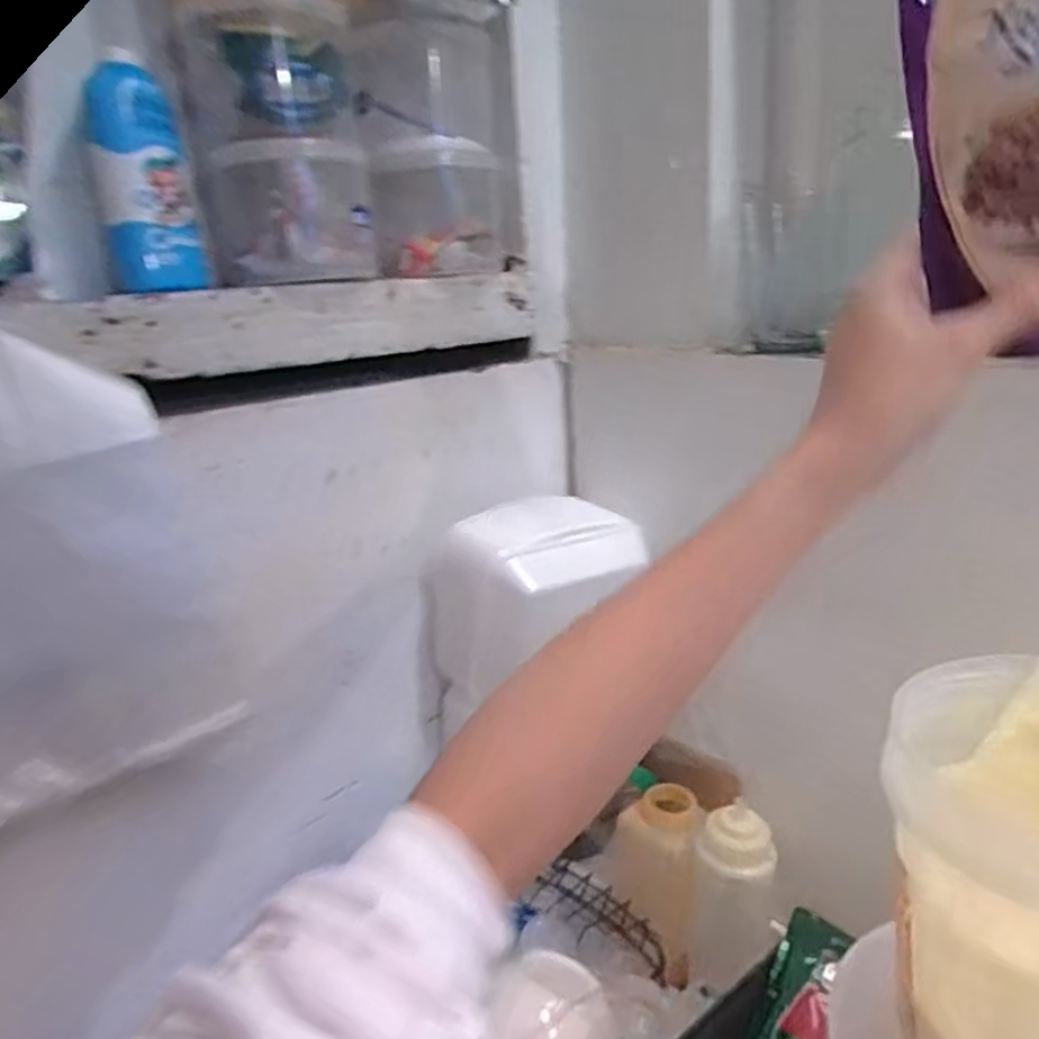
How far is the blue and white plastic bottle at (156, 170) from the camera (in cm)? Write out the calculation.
Edge pixels: (113, 48), (166, 292)
Real size ≈ 18.9 cm
Apparent size = √((166 − 113)² + (292 − 48)²) = 250 px
Focal length ≈ 740 px
Distance from the camera = focal length × real size / apparent size = 740 × 18.9 / 250 = 55.9 cm
